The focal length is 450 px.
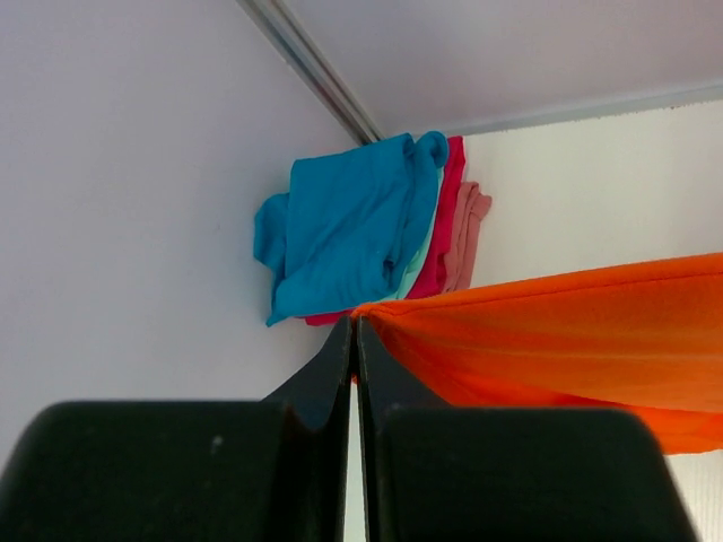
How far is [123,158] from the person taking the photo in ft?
1.251

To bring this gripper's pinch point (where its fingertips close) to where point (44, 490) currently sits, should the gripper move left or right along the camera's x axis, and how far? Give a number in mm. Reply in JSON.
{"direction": "left", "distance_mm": 18}

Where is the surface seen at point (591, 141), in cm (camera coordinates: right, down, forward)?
(26.9, -15.5, 51.8)

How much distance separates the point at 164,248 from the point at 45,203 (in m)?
0.105

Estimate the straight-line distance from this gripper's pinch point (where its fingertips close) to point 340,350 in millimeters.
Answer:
39

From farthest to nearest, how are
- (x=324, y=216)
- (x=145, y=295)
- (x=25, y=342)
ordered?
(x=324, y=216) > (x=145, y=295) > (x=25, y=342)

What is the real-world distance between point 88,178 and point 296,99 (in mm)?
291

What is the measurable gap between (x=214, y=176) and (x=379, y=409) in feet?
1.439

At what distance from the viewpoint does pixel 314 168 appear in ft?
1.684

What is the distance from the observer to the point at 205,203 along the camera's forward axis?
1.496 ft

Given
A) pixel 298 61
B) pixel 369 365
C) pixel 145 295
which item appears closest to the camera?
pixel 369 365

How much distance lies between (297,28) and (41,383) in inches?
17.66

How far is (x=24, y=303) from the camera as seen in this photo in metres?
0.323

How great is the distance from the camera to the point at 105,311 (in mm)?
374

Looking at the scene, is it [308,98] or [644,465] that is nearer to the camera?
[644,465]

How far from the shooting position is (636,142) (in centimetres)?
49.1

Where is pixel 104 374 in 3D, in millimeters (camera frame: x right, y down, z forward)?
(-220, 86, 374)

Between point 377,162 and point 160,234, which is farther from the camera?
point 377,162

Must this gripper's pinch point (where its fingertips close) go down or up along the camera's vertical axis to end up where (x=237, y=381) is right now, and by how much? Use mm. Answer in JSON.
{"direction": "down", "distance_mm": 104}

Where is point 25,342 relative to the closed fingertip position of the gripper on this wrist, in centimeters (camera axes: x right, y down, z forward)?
(-24.6, 3.3, 17.5)

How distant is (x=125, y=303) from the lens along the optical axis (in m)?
0.388

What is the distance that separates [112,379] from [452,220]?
0.383m

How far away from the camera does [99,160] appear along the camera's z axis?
365 millimetres

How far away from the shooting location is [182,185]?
0.432 m

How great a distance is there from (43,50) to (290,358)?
15.71 inches

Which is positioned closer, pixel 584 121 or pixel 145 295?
pixel 145 295

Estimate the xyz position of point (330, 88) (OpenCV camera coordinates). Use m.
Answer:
(-0.043, -0.248, 0.593)
